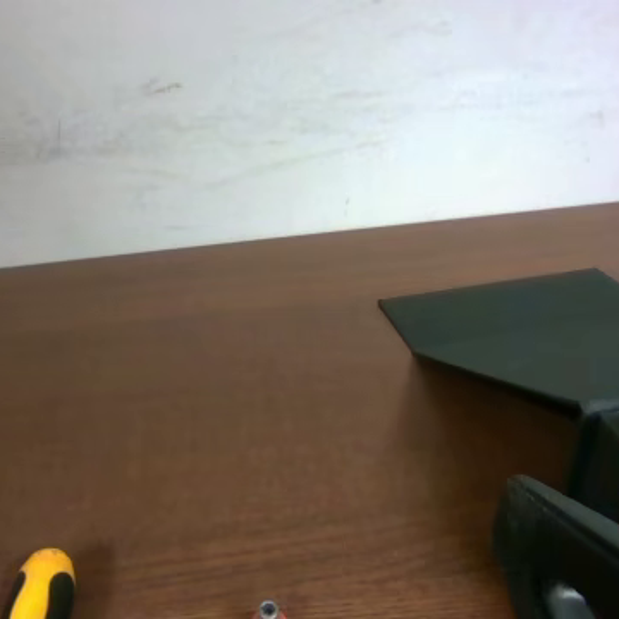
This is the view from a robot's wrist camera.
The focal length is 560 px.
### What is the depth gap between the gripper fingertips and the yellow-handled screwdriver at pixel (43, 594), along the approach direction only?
89 millimetres from the fingertips.

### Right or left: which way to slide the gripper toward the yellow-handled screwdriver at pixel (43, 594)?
That's left.

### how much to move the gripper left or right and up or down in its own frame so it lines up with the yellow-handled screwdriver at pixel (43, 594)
The gripper should go 81 millimetres to the left and 141 millimetres down.

